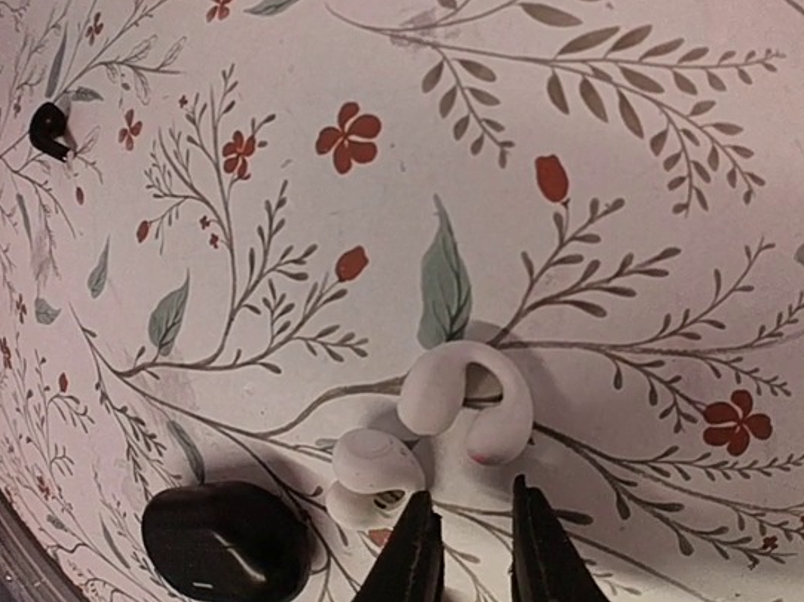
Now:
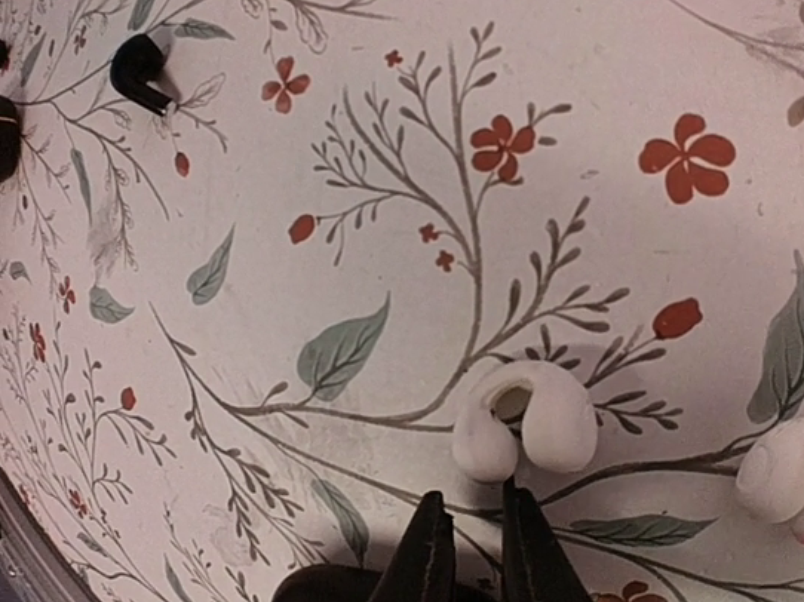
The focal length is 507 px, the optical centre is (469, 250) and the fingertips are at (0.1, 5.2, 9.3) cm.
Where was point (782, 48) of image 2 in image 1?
[420, 30]
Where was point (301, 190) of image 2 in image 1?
[141, 204]
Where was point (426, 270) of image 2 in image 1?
[205, 249]
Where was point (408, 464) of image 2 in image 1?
[213, 399]
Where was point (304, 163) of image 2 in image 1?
[141, 185]
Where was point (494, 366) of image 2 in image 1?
[247, 315]
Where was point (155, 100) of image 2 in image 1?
[59, 151]
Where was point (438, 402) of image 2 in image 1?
[221, 347]
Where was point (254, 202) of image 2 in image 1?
[118, 216]
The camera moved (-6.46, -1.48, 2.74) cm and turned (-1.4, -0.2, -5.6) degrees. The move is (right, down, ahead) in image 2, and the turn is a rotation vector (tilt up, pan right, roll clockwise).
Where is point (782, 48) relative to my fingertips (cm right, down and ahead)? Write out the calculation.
Same point in image 1: (420, 30)
Lens distortion: too large to triangulate
Estimated depth ≈ 7.8 cm
Right of the camera ≈ 5.9 cm
Down from the camera ≈ -3.8 cm
Offset = (right, down, depth) - fingertips = (5.9, -3.8, 7.8) - (0.1, 5.2, 9.3) = (5.8, -9.0, -1.5) cm
Between the fingers? no
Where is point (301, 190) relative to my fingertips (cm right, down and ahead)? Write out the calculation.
Same point in image 1: (141, 204)
Lens distortion: too large to triangulate
Estimated depth ≈ 11.2 cm
Right of the camera ≈ -3.9 cm
Down from the camera ≈ -1.4 cm
Offset = (right, down, depth) - fingertips = (-3.9, -1.4, 11.2) - (0.1, 5.2, 9.3) = (-4.0, -6.6, 1.9) cm
Between the fingers? no
